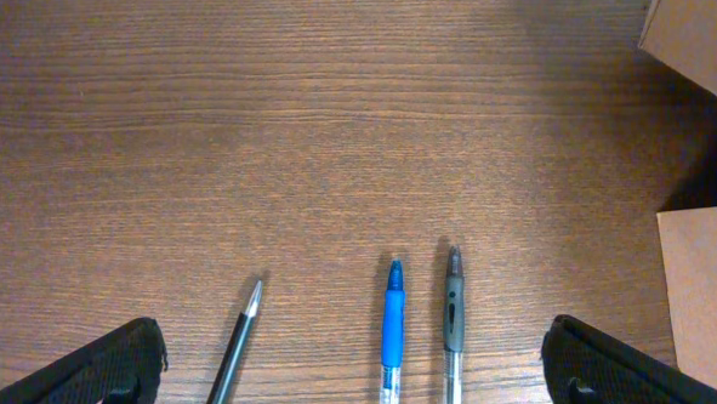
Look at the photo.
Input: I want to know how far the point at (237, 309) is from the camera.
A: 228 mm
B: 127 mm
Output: A
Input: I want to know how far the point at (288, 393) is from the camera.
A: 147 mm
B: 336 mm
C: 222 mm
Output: C
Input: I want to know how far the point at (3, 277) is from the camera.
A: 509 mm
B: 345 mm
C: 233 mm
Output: C
